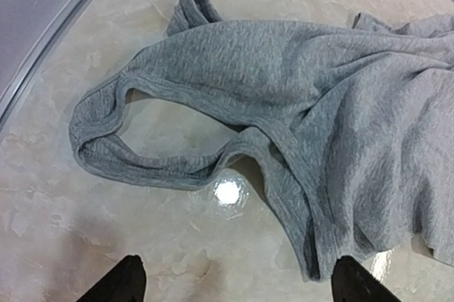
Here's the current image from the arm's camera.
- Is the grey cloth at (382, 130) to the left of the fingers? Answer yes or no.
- no
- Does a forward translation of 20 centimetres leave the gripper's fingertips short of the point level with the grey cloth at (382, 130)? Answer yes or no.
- no
